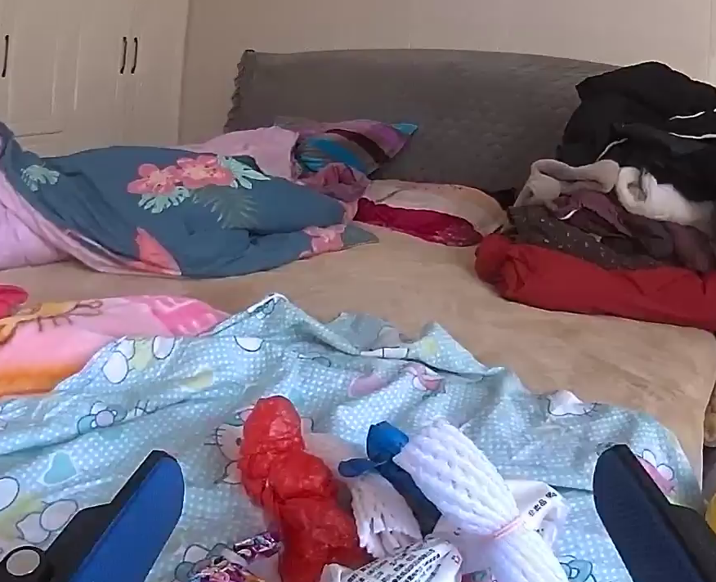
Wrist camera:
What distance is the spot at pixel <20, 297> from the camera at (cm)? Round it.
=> Around 50cm.
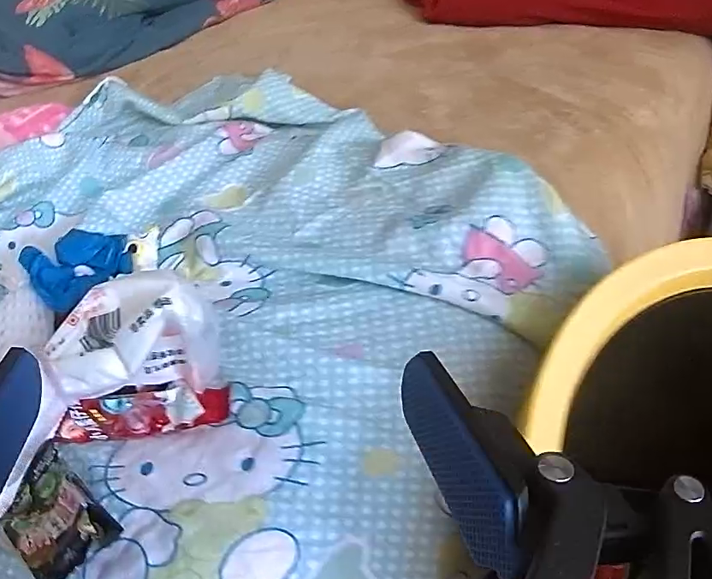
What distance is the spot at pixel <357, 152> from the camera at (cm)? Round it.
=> Around 39cm.
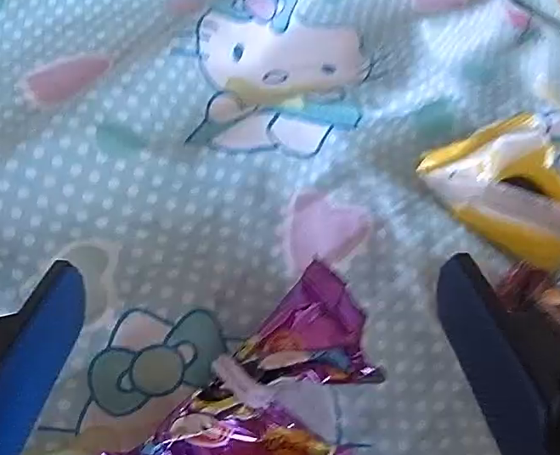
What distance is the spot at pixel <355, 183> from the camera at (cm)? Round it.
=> Around 19cm.
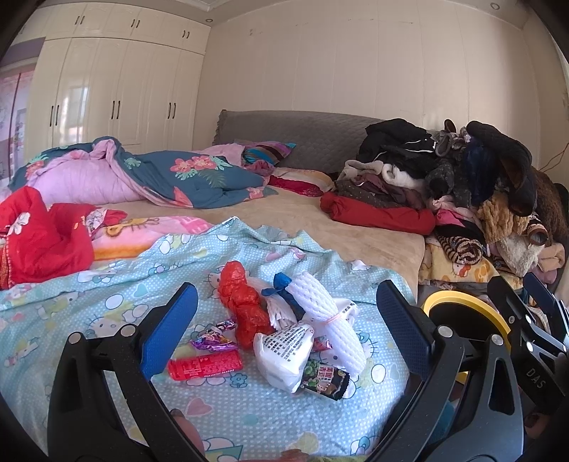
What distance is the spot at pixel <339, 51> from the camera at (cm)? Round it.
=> Around 148cm.
